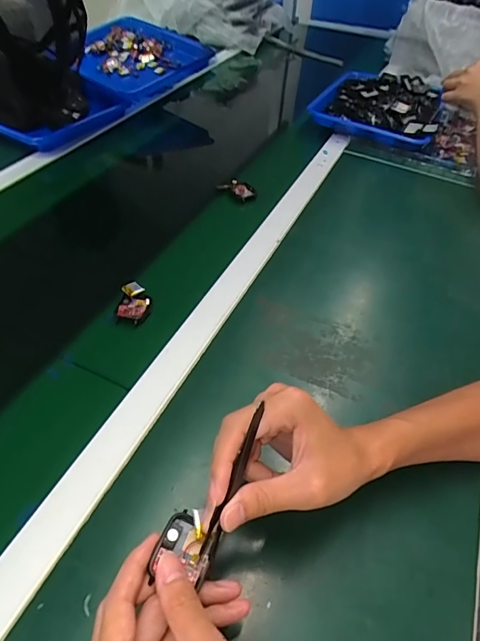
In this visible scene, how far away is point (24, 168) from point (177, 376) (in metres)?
0.533

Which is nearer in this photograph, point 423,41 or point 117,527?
point 117,527

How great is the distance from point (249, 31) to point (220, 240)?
34.76 inches

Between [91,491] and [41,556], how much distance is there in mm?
56

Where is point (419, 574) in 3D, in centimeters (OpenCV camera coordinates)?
(14.1, 19.9, 32.8)

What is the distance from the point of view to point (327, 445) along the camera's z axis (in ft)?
0.942

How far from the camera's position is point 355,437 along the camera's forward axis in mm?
314

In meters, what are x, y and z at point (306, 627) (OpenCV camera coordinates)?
(0.048, 0.220, 0.301)

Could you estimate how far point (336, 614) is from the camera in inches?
12.12

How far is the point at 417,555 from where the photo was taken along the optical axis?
339 millimetres

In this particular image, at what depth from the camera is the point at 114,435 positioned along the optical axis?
1.282 ft

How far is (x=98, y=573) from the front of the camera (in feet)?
1.035

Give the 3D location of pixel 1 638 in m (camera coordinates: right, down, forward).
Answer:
(-0.163, 0.218, 0.287)

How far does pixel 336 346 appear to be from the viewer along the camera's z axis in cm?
48.2

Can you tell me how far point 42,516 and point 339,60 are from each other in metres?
1.305

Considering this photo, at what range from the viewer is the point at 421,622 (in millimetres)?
305

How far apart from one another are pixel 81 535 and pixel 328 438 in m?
0.210

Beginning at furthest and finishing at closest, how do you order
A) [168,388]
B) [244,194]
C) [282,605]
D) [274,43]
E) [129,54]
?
[274,43] > [129,54] > [244,194] > [168,388] > [282,605]

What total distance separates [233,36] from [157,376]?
1107mm

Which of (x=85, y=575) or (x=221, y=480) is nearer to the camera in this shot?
(x=221, y=480)

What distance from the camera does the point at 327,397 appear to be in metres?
0.435

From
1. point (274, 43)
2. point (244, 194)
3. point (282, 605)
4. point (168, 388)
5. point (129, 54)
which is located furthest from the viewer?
point (274, 43)

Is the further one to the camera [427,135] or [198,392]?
[427,135]
